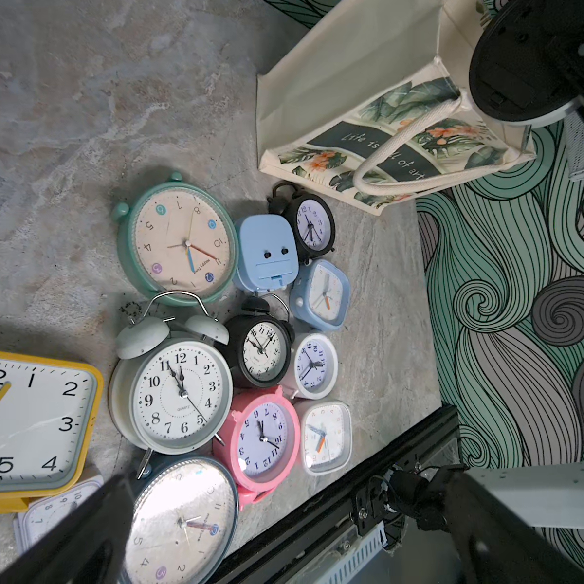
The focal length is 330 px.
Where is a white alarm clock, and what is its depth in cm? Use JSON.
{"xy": [171, 380], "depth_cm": 31.8}
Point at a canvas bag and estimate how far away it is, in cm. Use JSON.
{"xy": [362, 100], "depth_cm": 33.9}
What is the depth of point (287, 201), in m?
0.475
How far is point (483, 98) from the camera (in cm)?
33.9
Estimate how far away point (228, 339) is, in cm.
35.4
